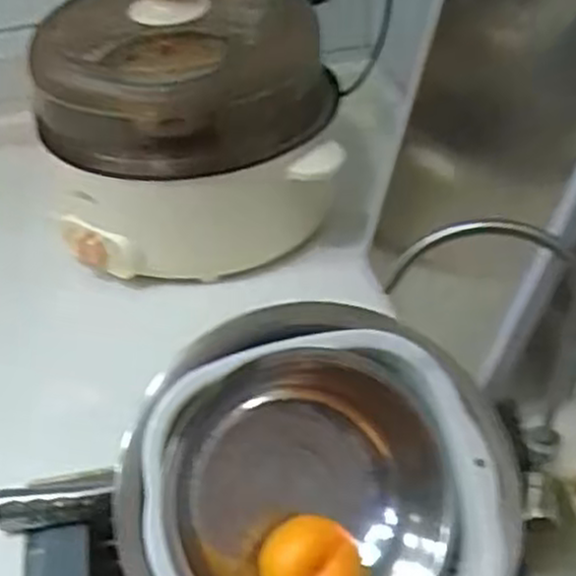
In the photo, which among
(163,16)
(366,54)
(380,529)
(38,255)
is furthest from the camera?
(366,54)

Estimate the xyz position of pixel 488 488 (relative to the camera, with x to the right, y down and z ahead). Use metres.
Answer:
(0.148, 0.150, 0.580)

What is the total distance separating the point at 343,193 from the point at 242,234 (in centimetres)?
12.6

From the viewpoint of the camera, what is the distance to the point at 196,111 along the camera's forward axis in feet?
2.553

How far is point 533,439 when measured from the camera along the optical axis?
23.46 inches

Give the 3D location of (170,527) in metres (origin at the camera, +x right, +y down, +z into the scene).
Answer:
(-0.084, 0.172, 0.539)

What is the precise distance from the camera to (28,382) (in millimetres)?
1011

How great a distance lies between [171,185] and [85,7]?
262mm

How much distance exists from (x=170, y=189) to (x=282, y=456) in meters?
0.310

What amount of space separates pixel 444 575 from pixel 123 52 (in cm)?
61.0

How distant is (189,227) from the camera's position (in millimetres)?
823

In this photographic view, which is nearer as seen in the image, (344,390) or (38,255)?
(344,390)

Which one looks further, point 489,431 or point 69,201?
point 69,201

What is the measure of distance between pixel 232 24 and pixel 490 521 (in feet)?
1.837

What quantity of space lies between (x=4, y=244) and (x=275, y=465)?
51.6cm

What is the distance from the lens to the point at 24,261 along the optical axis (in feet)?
3.065

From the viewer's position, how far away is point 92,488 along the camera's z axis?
2.047 ft

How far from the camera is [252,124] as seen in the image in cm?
80.4

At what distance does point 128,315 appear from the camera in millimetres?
915

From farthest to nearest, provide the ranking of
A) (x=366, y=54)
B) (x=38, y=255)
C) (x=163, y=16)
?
(x=366, y=54) → (x=38, y=255) → (x=163, y=16)

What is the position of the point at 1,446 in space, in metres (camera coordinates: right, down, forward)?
(-0.403, 0.223, 1.045)

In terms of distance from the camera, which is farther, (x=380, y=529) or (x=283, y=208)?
(x=283, y=208)

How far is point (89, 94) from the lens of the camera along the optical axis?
30.52 inches
